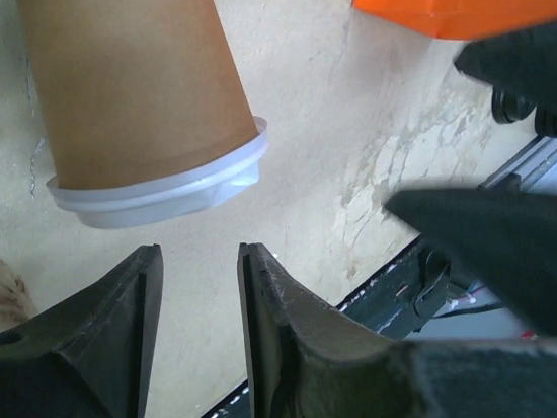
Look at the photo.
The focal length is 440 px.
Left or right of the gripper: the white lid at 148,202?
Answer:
left
